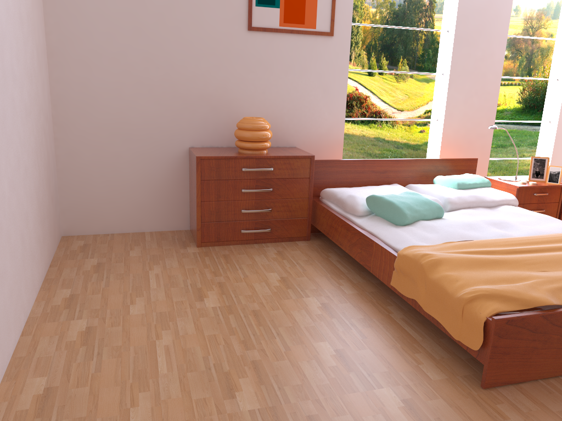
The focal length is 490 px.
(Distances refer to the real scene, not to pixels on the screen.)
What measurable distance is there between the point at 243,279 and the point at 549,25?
5323 millimetres

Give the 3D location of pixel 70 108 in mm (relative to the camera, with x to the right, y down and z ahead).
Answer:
(-1388, -672, 3211)

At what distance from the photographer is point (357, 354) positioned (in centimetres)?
206

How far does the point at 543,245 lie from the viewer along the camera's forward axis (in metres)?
2.50

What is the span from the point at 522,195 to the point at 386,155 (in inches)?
108

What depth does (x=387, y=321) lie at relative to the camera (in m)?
2.36

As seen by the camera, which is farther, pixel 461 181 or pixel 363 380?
pixel 461 181

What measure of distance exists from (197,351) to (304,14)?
2.52m

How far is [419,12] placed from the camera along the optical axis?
584 centimetres

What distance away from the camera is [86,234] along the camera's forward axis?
11.3 feet

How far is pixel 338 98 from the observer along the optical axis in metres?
3.73

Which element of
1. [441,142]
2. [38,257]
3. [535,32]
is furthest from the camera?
[535,32]

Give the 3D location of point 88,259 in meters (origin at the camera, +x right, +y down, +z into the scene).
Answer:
(-1.19, 0.30, 3.01)

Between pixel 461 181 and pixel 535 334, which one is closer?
pixel 535 334

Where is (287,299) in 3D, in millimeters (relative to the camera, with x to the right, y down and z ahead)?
(36, 467, 2562)

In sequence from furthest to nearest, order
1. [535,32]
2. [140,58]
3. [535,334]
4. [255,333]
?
1. [535,32]
2. [140,58]
3. [255,333]
4. [535,334]

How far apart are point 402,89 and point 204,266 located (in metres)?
4.11

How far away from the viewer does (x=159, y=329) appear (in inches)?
86.7

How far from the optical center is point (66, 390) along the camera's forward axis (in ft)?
5.77

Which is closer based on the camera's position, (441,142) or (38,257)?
(38,257)

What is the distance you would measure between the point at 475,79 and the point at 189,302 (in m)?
3.03

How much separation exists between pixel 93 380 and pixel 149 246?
1511 millimetres

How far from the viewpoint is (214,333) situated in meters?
2.19
